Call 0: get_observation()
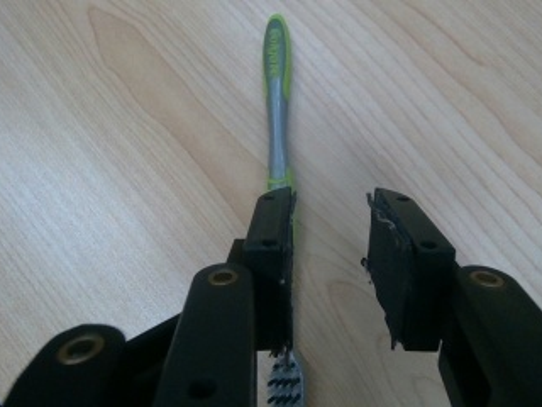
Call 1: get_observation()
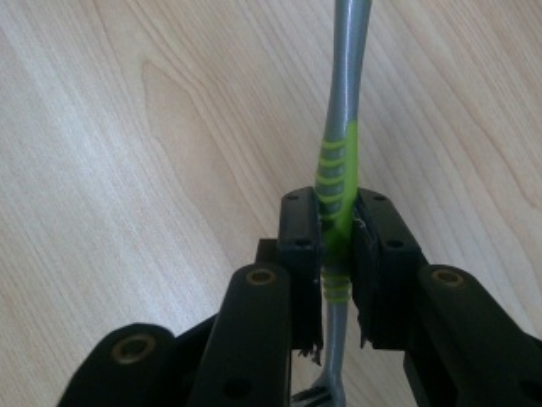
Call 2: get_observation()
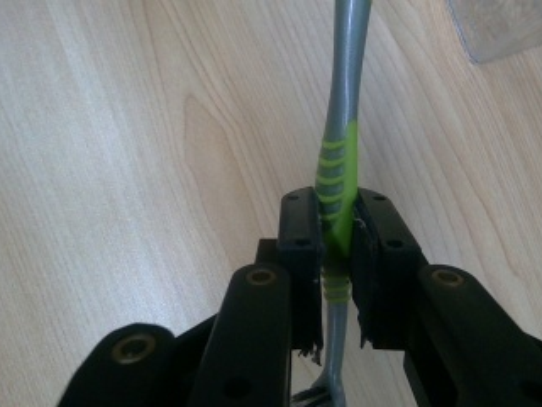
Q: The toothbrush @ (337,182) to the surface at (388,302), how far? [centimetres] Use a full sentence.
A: The actual distance between the toothbrush @ (337,182) and the surface at (388,302) is close to 2.8 centimeters.
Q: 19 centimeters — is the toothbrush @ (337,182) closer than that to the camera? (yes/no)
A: Yes
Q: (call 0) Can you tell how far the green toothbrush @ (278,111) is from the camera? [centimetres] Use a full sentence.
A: The distance from the camera to the green toothbrush @ (278,111) comes out to 16.3 centimeters.
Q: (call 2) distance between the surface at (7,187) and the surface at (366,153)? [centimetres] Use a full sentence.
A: The distance of the surface at (7,187) from the surface at (366,153) is about 17.2 centimeters.
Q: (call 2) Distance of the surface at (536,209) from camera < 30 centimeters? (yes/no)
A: Yes
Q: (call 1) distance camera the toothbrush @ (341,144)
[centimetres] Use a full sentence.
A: From where the picture was taken, the toothbrush @ (341,144) is about 8.1 centimeters away.
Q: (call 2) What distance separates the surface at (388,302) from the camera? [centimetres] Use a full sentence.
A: The estimated depth of the surface at (388,302) from the camera is 7.3 centimeters.
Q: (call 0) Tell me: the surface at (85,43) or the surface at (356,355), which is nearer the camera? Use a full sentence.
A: Between the surface at (85,43) and the surface at (356,355), the one that comes first in depth is the surface at (356,355).
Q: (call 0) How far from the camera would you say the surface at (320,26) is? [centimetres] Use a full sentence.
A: From the look of it, the surface at (320,26) is 18.3 centimeters from the camera.
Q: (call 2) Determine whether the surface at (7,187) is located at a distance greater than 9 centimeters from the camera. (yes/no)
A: Yes
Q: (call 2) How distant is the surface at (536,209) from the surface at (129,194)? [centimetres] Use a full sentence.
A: The distance from the surface at (129,194) to the surface at (536,209) is 21.5 centimeters.
